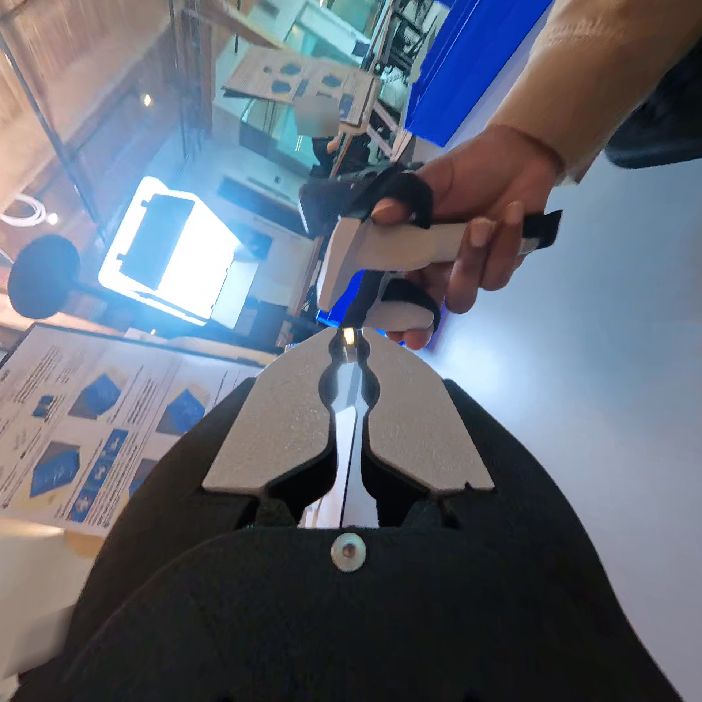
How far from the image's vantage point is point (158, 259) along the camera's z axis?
505 mm

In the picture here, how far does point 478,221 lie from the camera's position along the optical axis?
0.571ft

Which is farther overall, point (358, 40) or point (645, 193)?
point (358, 40)

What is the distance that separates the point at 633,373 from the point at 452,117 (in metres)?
0.66

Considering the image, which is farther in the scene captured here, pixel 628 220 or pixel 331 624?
pixel 628 220

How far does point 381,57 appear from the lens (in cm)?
373.2

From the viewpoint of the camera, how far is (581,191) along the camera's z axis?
260mm

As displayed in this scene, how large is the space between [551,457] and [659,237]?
0.16m

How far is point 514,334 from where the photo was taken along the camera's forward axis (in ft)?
0.90

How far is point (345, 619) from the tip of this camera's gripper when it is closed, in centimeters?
11.2

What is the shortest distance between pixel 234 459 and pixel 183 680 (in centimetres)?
3.6

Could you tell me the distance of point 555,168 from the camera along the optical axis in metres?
0.19

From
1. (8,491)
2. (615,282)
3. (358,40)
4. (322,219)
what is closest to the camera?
(615,282)

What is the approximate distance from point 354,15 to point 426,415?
7359 mm

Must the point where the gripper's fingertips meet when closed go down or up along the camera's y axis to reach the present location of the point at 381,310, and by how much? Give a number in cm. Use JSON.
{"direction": "up", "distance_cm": 1.9}

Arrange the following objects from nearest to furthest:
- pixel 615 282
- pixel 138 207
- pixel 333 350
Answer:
pixel 333 350, pixel 615 282, pixel 138 207

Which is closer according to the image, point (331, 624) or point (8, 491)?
point (331, 624)

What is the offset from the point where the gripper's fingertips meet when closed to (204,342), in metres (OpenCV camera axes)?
(-0.272, -0.008, 0.404)

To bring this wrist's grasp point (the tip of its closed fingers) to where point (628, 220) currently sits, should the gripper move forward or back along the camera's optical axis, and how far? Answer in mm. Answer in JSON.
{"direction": "forward", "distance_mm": 70}

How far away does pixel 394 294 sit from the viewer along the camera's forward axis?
206 mm

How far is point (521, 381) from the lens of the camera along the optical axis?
252 mm

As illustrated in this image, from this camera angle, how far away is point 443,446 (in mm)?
74

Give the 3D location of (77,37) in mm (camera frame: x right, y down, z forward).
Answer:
(-2627, -3010, 2827)

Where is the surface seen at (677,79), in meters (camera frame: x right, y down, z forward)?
(0.218, -0.181, 0.197)

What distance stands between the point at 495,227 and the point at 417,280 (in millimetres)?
59

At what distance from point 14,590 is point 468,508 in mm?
4661

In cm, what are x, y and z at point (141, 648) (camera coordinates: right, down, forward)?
(-2.8, 4.0, 4.0)
